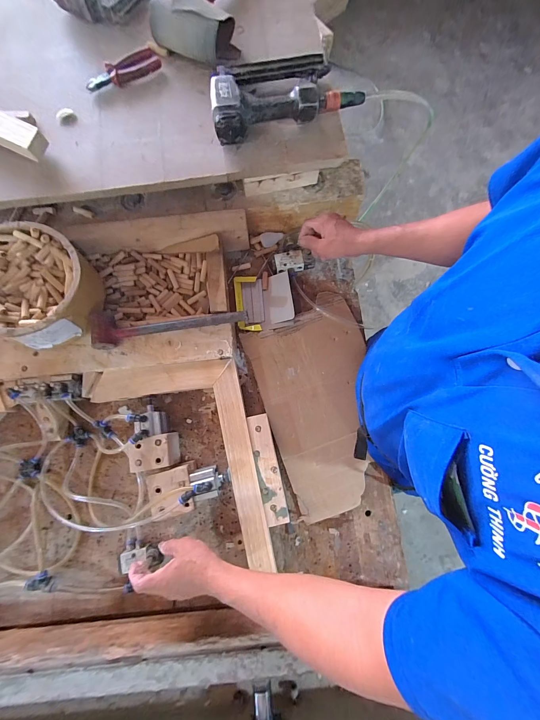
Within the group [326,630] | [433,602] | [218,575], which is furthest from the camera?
[218,575]

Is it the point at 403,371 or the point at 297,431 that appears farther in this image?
the point at 297,431

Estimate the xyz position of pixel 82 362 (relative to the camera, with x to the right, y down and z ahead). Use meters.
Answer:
(-0.392, 0.006, 0.595)

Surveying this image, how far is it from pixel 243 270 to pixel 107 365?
372mm

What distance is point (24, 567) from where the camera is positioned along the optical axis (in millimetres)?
568

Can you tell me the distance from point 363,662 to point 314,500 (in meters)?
0.312

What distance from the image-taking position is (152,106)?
580 millimetres

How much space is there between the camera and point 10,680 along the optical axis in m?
0.456

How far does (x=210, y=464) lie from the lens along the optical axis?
61.1 centimetres

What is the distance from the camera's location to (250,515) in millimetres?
542

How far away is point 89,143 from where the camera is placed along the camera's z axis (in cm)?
54.5

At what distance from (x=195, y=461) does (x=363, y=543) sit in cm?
38.1

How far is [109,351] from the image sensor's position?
0.598 m

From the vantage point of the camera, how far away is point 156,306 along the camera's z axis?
675mm

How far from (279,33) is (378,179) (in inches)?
50.47

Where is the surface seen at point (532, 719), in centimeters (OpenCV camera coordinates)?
(15.4, 21.1, 16.7)

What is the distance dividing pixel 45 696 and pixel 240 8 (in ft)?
4.290

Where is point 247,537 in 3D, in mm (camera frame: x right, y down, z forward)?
(-42, 330, 532)

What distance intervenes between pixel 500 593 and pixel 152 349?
1.965ft

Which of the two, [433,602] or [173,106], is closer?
[433,602]

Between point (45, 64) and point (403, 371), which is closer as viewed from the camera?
point (403, 371)

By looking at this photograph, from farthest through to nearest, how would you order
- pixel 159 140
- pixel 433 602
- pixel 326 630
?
pixel 159 140
pixel 326 630
pixel 433 602

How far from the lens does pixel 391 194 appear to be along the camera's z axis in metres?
1.651
